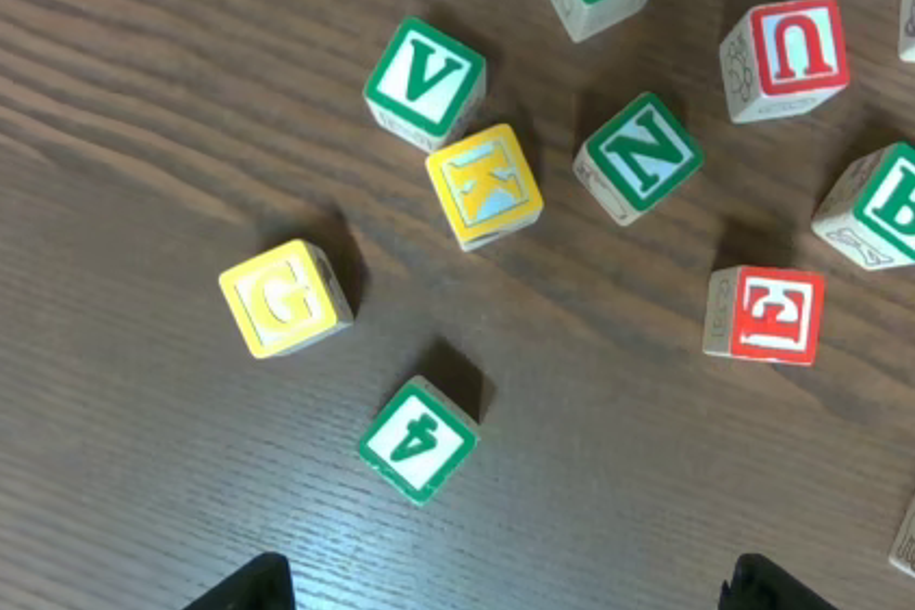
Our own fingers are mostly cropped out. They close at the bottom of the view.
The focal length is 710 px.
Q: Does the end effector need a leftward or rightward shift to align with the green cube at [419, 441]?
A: Left.
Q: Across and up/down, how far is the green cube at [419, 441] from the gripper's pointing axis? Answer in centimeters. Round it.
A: Shift 3 centimeters left and 6 centimeters down.
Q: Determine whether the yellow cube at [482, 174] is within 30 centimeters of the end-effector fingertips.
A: Yes.
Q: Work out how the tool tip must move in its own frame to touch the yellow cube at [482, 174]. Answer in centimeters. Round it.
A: Left: 1 centimeter, up: 2 centimeters, forward: 16 centimeters.
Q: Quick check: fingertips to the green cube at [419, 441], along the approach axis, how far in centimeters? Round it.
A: 12 centimeters.
